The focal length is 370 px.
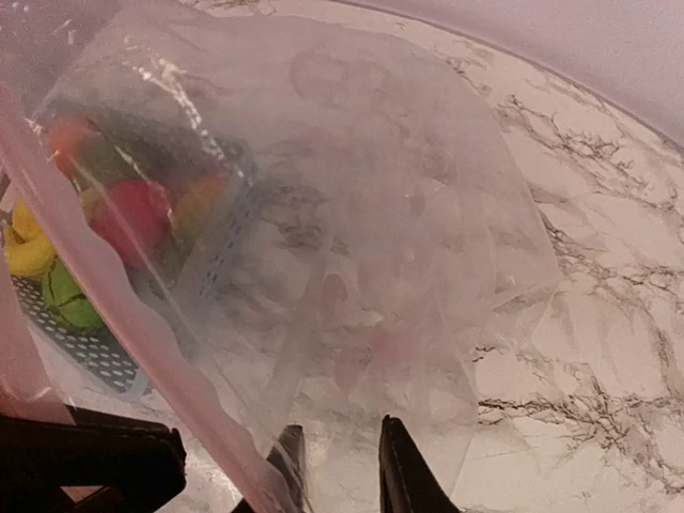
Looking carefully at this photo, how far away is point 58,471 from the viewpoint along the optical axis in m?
0.047

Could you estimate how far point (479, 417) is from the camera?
10.61 inches

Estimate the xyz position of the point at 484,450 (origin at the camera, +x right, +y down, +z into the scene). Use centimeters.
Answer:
(12.7, 16.4, 26.1)

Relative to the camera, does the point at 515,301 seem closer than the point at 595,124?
Yes

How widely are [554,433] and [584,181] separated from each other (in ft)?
0.834

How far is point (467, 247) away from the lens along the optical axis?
31.7 centimetres

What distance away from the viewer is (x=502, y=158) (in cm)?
33.9

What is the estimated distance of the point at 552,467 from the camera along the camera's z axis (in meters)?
0.249

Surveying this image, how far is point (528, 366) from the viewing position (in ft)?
0.913

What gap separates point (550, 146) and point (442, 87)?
136 mm

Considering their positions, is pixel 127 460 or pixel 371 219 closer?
pixel 127 460

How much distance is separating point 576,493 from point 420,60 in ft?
1.586

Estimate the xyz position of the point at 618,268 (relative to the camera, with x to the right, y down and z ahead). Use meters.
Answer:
(0.287, 0.015, 0.294)

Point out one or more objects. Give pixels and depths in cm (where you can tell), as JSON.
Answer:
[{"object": "red apple", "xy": [128, 218]}, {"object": "bag", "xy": [353, 215], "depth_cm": 33.5}, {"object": "zipper", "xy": [198, 407]}, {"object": "basket", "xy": [96, 346]}]

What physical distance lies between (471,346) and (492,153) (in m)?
0.193

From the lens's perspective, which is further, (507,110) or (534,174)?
(507,110)

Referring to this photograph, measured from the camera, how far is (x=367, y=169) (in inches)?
13.77

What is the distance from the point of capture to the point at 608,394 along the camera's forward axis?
0.857ft
